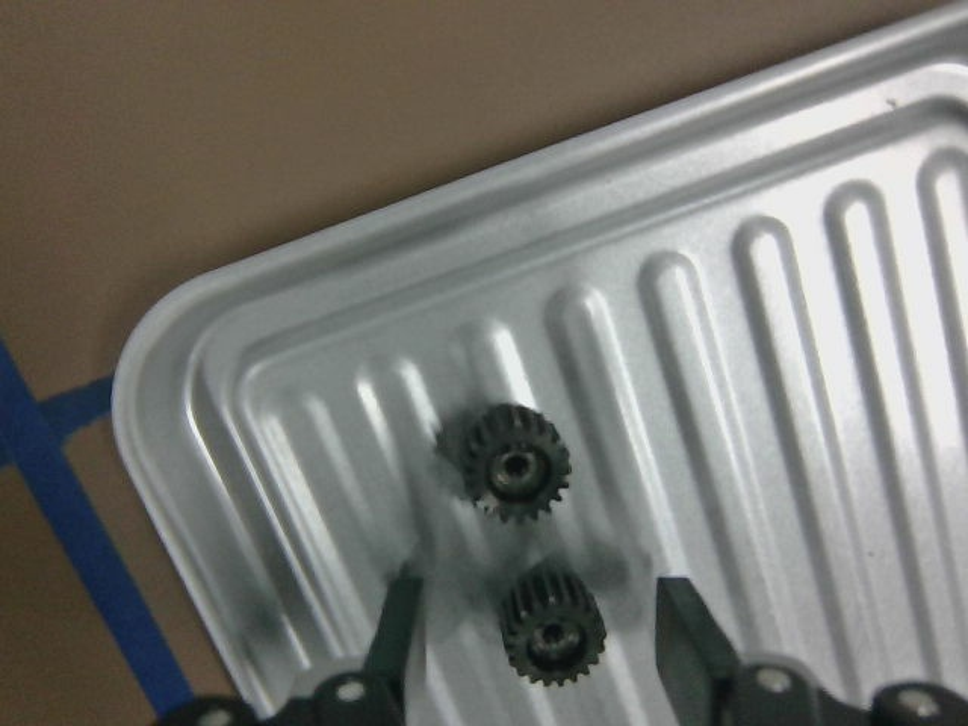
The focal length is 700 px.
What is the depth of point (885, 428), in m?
0.153
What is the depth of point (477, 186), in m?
0.133
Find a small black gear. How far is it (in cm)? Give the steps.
Pixel: (516, 465)
Edges: (474, 423), (551, 500)
Apparent span = √((551 − 474)² + (500 − 423)²) = 109 px
Real span ≈ 2.1 cm
Depth = focal length × real span / apparent span = 700 × 2.1 / 109 = 13.5 cm
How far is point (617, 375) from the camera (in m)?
0.145
